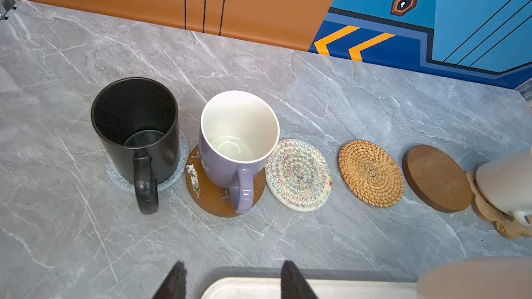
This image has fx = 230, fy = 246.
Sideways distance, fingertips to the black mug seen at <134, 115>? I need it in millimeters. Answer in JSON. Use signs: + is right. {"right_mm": -120}
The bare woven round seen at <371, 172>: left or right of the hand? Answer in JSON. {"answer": "right"}
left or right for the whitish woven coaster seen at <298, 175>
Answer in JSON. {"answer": "right"}
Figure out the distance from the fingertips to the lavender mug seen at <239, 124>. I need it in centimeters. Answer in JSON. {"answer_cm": 22.4}
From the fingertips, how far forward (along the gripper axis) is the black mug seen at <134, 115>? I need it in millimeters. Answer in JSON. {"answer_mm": 209}
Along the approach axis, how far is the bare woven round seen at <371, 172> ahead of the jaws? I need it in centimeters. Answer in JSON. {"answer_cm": 24.1}
